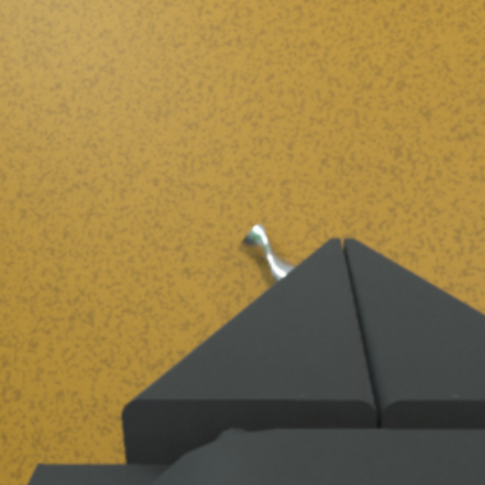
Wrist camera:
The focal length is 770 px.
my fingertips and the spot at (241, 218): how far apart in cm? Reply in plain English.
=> About 11.6 cm straight-line.
